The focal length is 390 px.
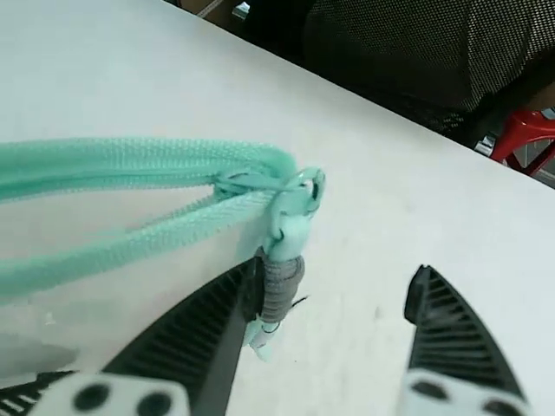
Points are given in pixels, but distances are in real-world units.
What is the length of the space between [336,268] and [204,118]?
200 millimetres

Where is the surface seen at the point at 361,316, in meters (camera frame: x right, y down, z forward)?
(0.062, 0.090, 0.325)

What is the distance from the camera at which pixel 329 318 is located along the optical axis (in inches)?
12.55

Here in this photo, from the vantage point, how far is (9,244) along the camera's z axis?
0.290 metres

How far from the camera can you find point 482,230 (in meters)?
0.407

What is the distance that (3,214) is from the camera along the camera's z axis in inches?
11.80

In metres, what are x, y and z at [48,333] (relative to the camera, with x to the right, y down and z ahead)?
(-0.160, 0.084, 0.262)

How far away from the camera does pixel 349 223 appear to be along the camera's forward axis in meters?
0.373

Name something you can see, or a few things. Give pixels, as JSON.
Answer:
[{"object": "mint zipper", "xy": [147, 165]}]

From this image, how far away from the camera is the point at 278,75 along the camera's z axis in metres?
0.459

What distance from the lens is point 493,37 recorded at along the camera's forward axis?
1.589 ft

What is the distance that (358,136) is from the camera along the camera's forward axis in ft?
1.436

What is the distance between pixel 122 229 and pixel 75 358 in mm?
100

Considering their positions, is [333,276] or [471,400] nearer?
[471,400]

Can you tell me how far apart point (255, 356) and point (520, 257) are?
290 mm

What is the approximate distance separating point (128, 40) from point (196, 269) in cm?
28.0

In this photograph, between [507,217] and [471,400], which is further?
[507,217]

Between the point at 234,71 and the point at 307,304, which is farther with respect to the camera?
the point at 234,71
